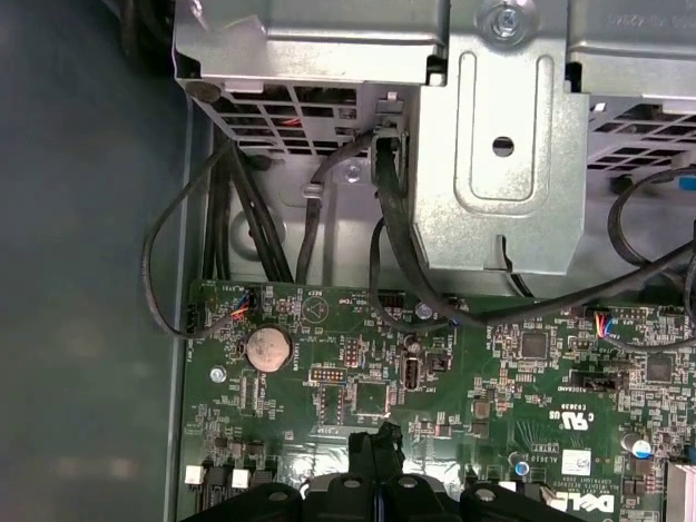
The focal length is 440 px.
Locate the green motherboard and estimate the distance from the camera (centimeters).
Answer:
[498, 380], 20.6 centimeters

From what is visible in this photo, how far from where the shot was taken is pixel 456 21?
12.8 cm

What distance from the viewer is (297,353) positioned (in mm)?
208

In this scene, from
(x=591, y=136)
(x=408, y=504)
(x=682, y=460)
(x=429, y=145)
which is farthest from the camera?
(x=682, y=460)

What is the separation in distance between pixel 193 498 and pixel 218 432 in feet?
0.107

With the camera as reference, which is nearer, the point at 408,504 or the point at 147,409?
the point at 408,504

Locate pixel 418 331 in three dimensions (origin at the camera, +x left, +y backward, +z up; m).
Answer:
(-0.033, -0.207, -0.033)

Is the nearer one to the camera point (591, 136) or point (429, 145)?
point (429, 145)

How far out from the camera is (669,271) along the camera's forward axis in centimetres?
20.2

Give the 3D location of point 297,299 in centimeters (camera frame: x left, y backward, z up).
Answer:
(2.4, -21.0, -1.9)

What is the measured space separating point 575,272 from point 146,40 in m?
0.211

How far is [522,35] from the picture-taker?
127 mm

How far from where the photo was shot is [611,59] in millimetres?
129

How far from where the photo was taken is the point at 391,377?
0.680 ft

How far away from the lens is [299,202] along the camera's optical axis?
0.748 ft

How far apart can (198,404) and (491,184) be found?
16.6 cm

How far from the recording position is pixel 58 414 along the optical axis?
0.404 ft

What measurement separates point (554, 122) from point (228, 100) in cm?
10.5
